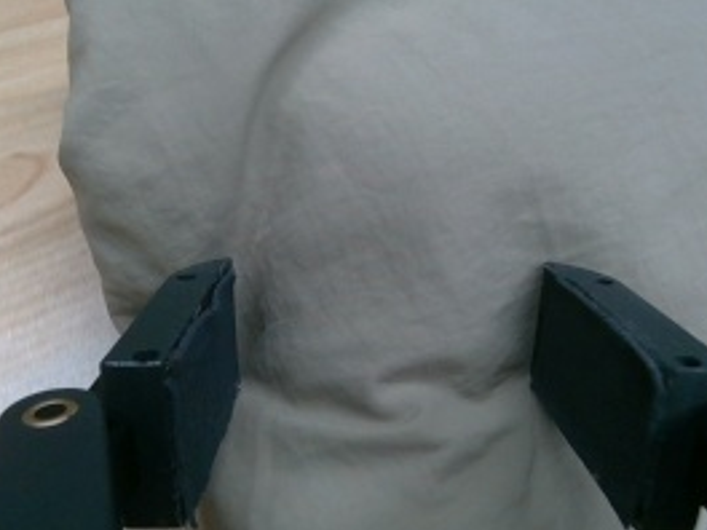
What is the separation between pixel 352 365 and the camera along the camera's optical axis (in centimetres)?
9.1

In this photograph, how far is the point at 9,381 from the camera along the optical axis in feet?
0.37

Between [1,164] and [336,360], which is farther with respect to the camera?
[1,164]

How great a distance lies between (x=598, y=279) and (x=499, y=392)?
0.02 meters

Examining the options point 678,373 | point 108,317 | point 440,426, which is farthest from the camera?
point 108,317

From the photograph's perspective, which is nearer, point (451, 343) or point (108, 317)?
point (451, 343)

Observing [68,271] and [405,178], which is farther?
[68,271]

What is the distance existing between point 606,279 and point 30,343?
0.11 meters

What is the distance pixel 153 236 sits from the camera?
0.10 metres

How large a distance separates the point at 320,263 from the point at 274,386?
0.02 m

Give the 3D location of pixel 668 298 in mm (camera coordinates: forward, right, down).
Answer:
(101, 54, 6)

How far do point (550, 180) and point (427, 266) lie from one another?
0.091 ft

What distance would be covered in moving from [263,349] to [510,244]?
0.04 m

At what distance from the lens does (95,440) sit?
61 millimetres

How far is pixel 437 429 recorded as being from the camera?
3.54 inches

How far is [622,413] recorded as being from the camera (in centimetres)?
7.6

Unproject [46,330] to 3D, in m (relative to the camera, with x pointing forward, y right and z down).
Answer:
(0.120, -0.065, 0.014)

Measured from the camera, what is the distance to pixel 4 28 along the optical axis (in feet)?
0.54

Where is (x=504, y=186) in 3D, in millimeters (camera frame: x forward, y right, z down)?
(100, 26, -13)

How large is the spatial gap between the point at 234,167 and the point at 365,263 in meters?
0.03

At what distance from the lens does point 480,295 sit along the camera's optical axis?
9.6 cm

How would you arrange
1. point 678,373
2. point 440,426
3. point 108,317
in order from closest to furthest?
point 678,373 → point 440,426 → point 108,317

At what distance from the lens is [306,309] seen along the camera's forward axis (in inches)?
3.69
